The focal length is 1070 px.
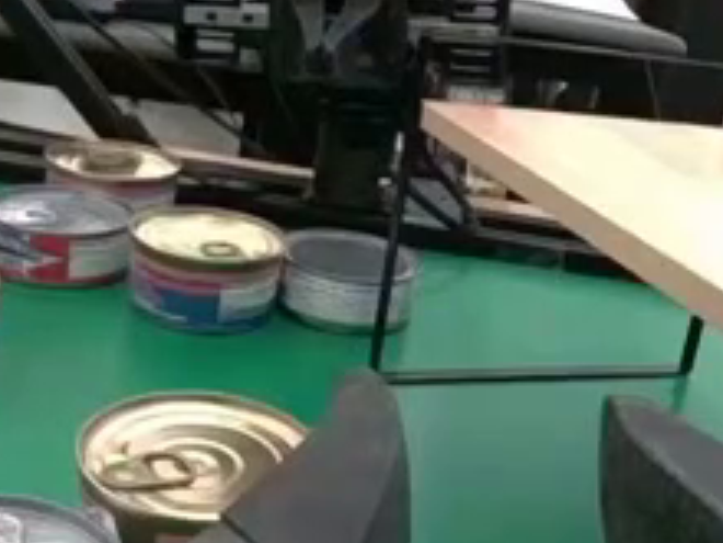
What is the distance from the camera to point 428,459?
19.09 inches

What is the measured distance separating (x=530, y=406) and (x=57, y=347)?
240mm

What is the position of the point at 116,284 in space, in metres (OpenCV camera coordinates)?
(-0.140, 0.007, 0.623)

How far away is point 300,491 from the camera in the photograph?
8.1 centimetres

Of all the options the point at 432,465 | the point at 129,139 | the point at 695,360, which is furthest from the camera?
the point at 129,139

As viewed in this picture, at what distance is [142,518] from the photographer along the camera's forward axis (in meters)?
0.341

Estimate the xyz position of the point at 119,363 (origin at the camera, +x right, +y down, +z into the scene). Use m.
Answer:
(-0.117, 0.045, 0.528)

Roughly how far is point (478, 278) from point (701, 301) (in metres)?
0.419

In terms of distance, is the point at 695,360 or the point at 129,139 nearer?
the point at 695,360

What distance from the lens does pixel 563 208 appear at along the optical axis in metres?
0.385

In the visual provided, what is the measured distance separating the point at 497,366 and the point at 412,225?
204mm

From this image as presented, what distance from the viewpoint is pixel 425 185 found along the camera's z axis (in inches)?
31.04

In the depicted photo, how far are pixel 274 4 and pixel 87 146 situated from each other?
222 mm

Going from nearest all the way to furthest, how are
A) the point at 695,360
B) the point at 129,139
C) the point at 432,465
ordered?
1. the point at 432,465
2. the point at 695,360
3. the point at 129,139

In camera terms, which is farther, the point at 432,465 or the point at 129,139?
the point at 129,139

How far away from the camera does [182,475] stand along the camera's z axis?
0.364 m

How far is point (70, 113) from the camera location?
95.2cm

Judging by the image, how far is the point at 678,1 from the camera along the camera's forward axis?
270.6 cm

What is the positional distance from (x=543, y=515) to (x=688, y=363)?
21.3cm

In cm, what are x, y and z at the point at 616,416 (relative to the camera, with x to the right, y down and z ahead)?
(2.4, 1.3, 9.8)

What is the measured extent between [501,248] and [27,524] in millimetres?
495

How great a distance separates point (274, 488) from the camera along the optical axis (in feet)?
0.270
